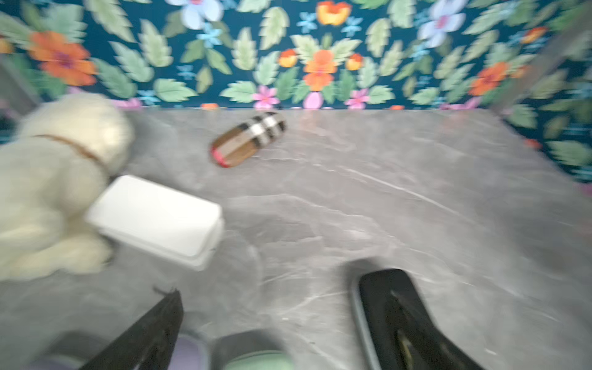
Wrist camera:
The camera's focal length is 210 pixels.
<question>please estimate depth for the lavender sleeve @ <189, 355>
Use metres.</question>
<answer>Estimated at 0.181 m.</answer>
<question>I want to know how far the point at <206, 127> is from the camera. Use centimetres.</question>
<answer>About 42.4 cm.</answer>
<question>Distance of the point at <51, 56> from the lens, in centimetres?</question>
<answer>The camera is 37.8 cm from the point at <51, 56>.</answer>
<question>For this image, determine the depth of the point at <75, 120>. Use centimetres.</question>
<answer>25.9 cm or so.</answer>
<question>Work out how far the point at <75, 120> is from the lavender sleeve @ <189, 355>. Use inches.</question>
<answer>I'd say 11.5 in.</answer>
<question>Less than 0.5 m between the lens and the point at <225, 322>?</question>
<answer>Yep</answer>
